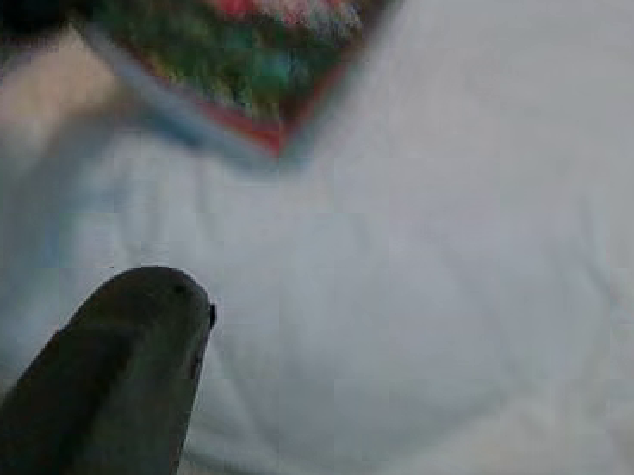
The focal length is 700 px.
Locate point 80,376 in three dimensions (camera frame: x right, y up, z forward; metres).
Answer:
(-0.023, -0.014, 0.071)

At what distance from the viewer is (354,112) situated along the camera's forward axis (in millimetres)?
386

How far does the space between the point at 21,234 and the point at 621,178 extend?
303 mm

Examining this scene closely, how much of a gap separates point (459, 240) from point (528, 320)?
0.051 meters

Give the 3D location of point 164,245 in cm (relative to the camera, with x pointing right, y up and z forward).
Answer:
(-7.2, -0.4, 34.5)

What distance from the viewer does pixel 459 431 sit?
10.95 inches

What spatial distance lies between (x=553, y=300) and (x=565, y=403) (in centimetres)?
4.6

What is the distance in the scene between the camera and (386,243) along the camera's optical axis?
1.061 ft

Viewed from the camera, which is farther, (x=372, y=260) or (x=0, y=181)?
(x=0, y=181)

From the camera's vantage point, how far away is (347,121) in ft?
1.250

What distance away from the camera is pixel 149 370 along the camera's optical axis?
7.8cm

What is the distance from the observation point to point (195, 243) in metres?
0.340

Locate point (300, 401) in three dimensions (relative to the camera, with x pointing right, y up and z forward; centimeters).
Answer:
(-0.6, -6.9, 29.5)

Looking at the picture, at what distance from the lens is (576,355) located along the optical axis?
27.9cm

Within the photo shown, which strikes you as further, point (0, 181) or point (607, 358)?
point (0, 181)

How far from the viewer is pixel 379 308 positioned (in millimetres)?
306

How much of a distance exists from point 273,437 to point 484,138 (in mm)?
186

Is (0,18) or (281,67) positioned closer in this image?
(0,18)

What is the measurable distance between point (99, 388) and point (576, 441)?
240mm

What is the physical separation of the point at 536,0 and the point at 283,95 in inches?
7.94

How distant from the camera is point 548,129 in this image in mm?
363
